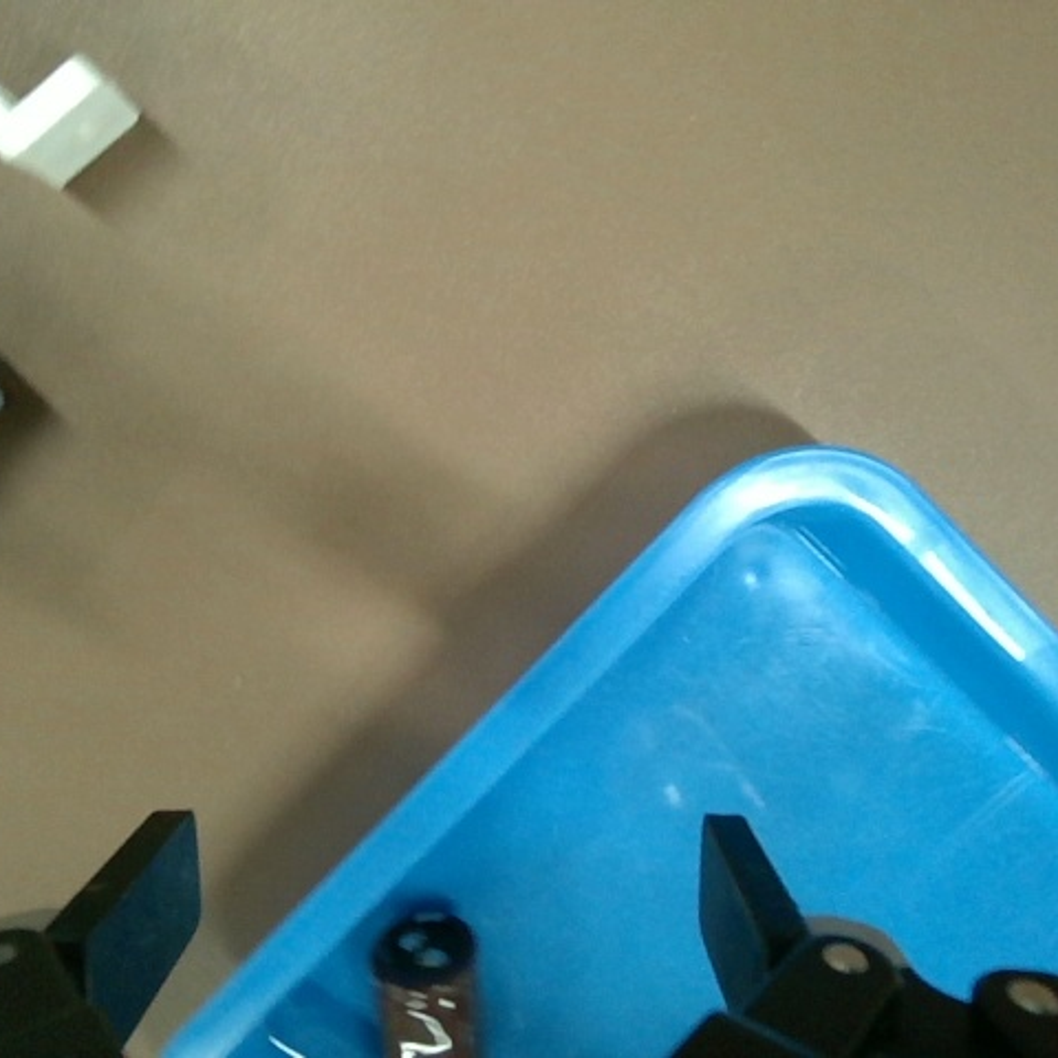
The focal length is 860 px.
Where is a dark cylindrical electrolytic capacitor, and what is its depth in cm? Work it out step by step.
Location: (424, 957)
Endpoints: (380, 986), (473, 984)
Span in pixels = √((473 − 380)² + (986 − 984)²) = 93 px
True span ≈ 2.4 cm
Distance from the camera = focal length × true span / span in pixels = 860 × 2.4 / 93 = 22.2 cm
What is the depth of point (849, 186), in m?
0.204
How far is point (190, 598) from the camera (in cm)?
22.0
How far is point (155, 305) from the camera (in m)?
0.201
